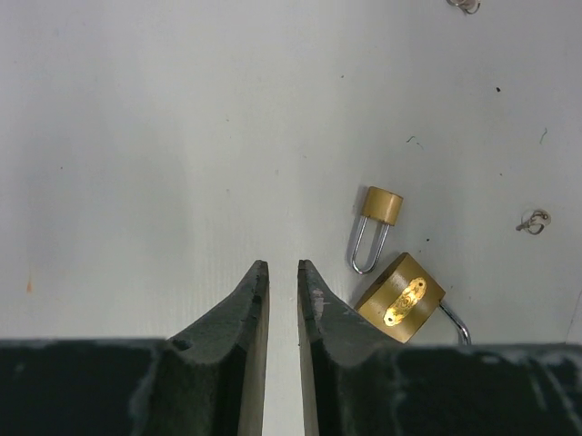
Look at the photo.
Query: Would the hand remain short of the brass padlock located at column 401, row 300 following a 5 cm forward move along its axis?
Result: Yes.
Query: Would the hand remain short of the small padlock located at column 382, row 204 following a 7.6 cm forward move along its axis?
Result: Yes.
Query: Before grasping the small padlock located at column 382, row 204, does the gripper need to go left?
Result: No.
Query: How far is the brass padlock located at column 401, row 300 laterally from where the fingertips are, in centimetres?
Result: Best guess: 9.6 cm right.
